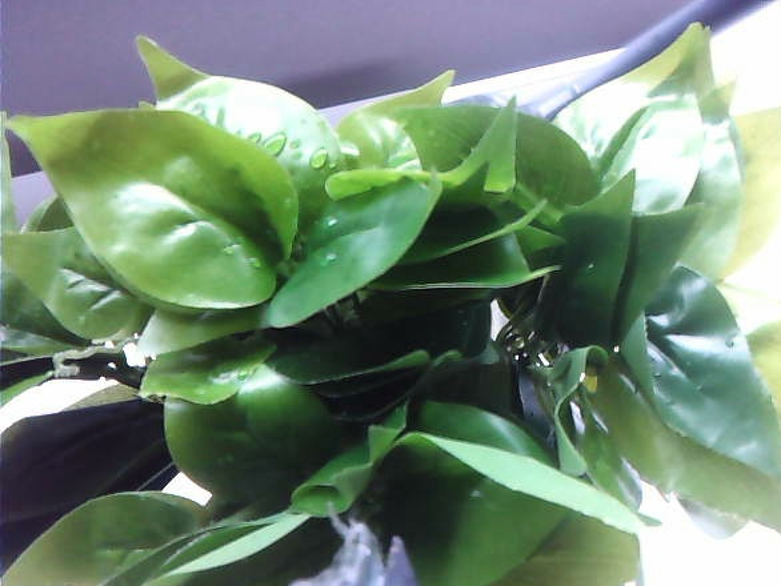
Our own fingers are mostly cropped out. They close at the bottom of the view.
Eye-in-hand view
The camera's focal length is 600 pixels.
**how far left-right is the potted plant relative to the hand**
That's 26 mm to the left.

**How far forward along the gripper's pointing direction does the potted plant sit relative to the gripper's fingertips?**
That'd be 80 mm.

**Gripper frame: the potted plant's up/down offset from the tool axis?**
Looks like 13 mm up.

